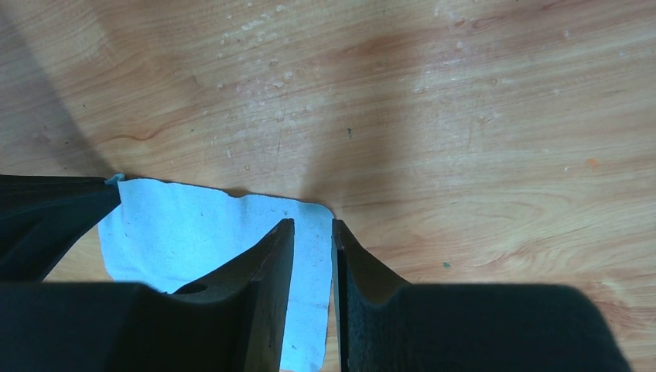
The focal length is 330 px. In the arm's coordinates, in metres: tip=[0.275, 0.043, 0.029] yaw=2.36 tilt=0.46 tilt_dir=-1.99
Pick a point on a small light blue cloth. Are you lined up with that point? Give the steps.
Small light blue cloth: at (181, 228)
Spot straight below the gripper: (317, 213)
Error right in the picture ≈ -0.076 m
Error up in the picture ≈ -0.018 m
Picture right, in the arm's axes = (cos(yaw), sin(yaw)) = (cos(2.36), sin(2.36)) = (-0.710, 0.704)
Picture up, in the arm's axes = (-sin(yaw), cos(yaw)) = (-0.704, -0.710)
Move = error right * picture right + error up * picture up = -0.076 * (-0.710, 0.704) + (-0.018) * (-0.704, -0.710) = (0.067, -0.041) m
Target = tip + move = (0.275, 0.043) + (0.067, -0.041) = (0.342, 0.002) m
Distance to move = sqrt(0.067^2 + (-0.041)^2) = 0.079 m
Lined up (within 0.02 m)? 0.079 >= 0.02, so no
